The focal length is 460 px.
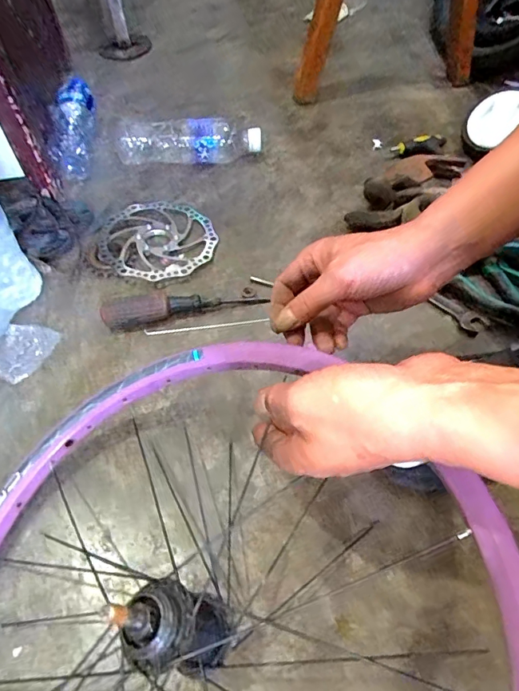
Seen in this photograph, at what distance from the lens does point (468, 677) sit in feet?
1.123

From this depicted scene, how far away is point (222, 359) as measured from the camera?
405 mm

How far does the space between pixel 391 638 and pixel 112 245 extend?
0.521 metres

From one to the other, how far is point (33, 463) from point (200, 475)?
0.487ft

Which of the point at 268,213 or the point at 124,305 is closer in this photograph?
the point at 124,305

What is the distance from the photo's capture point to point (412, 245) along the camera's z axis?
34.9 centimetres

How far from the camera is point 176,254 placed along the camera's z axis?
0.598 m

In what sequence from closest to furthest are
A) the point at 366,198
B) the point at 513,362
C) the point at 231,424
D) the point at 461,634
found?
the point at 461,634, the point at 513,362, the point at 231,424, the point at 366,198

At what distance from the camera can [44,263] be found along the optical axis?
57.4 centimetres

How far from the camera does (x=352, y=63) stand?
0.913 metres

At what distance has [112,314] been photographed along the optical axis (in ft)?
1.698

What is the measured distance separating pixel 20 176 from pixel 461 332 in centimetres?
64.0

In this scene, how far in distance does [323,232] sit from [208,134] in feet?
0.758

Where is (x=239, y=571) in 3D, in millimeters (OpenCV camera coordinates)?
(-17, 190, 390)

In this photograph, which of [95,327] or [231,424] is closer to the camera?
[231,424]

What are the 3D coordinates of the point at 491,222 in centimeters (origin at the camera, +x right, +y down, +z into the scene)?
(17.1, -9.1, 34.2)

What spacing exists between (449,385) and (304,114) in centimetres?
69.6

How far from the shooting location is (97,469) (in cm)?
44.8

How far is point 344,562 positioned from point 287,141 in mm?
615

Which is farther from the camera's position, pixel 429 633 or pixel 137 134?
pixel 137 134

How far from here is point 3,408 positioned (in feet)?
1.583

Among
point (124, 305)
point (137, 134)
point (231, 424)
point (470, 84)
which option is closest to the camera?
point (231, 424)

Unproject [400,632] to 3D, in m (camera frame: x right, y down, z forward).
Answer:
(0.109, 0.222, 0.360)
